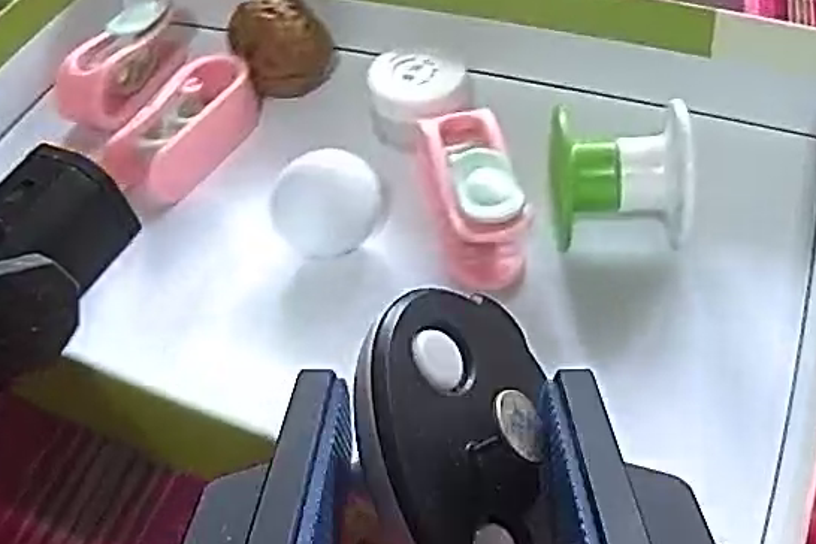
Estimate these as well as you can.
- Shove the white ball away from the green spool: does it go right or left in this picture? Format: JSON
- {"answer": "left"}
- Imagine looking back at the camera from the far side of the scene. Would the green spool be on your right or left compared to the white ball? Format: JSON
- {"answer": "left"}
